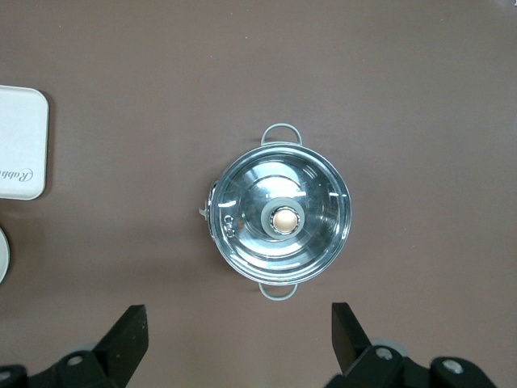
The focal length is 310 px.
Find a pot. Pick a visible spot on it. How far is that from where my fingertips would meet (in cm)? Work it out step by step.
Where the fingertips would meet: pixel (239, 309), depth ≈ 16.4 cm
Pot: pixel (280, 212), depth ≈ 47.9 cm
Forward = object depth - fingertip depth = 47.9 - 16.4 = 31.5 cm
Right of the fingertips ≈ 4.2 cm
Down from the fingertips ≈ -3.3 cm
Distance = √(forward² + right² + down²) = √(31.5² + 4.2² + (-3.3)²) = 31.9 cm
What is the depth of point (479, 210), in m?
0.685
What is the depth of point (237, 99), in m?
0.638
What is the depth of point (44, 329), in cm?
64.8
